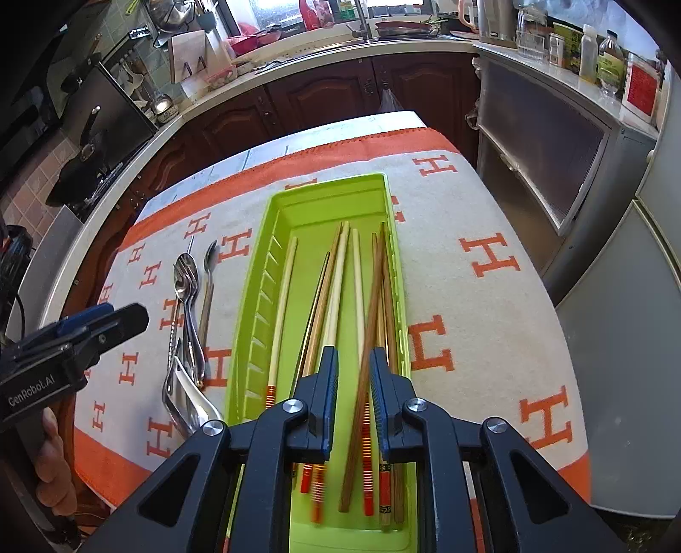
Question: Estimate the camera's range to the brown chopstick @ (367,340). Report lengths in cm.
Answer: Approx. 18.9 cm

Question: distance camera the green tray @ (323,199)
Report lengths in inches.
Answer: Approx. 9.8 in

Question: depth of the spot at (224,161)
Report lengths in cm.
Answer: Approx. 45.6 cm

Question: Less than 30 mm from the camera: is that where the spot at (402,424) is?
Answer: Nope

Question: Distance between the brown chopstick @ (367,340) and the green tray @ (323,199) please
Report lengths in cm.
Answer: Approx. 14.8 cm

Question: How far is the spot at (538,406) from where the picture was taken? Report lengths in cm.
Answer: Approx. 13.9 cm

